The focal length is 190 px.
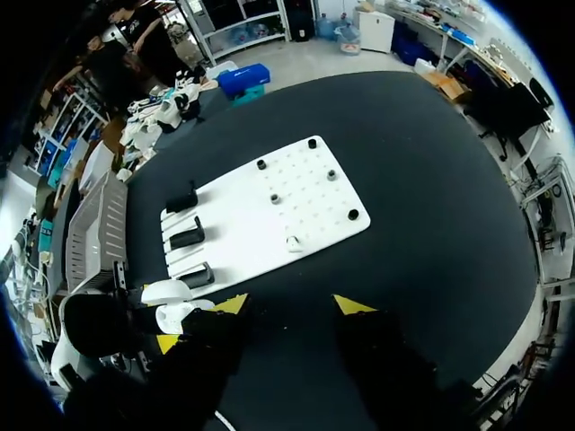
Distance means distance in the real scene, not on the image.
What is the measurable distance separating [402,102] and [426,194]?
0.22 m

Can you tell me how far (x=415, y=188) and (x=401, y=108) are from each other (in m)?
0.19

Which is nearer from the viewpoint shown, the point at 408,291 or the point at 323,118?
the point at 408,291

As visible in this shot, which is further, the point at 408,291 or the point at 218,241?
the point at 218,241

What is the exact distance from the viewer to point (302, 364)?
0.19 m

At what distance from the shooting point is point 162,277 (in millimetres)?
255

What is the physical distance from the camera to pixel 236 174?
269 mm

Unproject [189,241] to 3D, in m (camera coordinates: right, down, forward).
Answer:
(-0.139, 0.022, 0.231)

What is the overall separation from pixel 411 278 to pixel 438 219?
9.8 cm

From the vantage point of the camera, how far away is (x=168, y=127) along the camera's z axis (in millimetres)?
537

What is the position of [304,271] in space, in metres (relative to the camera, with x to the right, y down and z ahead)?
(0.016, 0.056, 0.226)

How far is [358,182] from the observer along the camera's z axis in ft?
0.81

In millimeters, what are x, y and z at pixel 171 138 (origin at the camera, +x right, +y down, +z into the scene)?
(-445, -322, 545)

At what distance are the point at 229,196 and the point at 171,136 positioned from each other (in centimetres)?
54.5

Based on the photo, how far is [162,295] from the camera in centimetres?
10.1

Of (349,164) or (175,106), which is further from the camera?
(175,106)

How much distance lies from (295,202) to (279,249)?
0.206 ft

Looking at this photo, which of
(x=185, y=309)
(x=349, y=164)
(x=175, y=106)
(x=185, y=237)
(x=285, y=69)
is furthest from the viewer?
(x=285, y=69)

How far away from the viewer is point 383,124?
10.56 inches

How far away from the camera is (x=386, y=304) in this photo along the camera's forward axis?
198 mm

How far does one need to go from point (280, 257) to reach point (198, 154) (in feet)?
0.83

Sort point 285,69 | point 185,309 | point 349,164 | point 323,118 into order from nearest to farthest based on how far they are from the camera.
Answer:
point 185,309
point 349,164
point 323,118
point 285,69

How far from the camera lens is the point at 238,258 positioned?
235 mm
